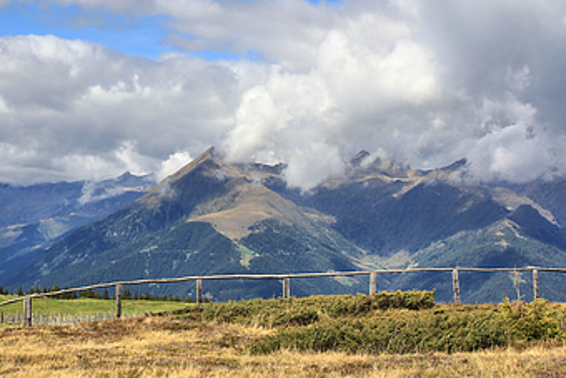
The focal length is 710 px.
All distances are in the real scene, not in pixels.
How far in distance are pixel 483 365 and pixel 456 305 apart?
13.5 metres

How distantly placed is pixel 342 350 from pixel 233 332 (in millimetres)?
7353

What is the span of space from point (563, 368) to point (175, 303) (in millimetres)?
44307

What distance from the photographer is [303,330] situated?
2455cm

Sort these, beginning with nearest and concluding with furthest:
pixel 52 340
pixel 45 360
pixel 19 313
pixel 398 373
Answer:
pixel 398 373 < pixel 45 360 < pixel 52 340 < pixel 19 313

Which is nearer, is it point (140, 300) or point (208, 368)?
point (208, 368)

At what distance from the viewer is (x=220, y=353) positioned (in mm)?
22915

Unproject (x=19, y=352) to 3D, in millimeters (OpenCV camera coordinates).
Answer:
(-8943, 5541, 23761)

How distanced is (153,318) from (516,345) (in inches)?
704

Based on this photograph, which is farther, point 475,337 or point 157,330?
point 157,330

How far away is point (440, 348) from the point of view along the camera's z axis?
22.5 m

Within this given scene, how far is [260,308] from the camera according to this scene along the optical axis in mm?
32957

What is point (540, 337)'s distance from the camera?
23.3 m

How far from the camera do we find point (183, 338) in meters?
27.0

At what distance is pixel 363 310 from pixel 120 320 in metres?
11.8

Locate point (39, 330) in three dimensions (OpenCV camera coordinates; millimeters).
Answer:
(-10906, 6341, 31378)

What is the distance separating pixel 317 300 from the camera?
33.8 m

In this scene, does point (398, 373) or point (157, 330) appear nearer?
point (398, 373)

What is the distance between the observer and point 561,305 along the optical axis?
97.5 ft

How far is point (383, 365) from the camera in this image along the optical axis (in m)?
19.3

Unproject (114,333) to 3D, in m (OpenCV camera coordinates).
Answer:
(-7.00, 5.98, 29.32)

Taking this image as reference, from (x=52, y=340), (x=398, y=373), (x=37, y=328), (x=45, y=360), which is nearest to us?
(x=398, y=373)

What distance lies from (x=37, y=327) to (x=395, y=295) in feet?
55.2
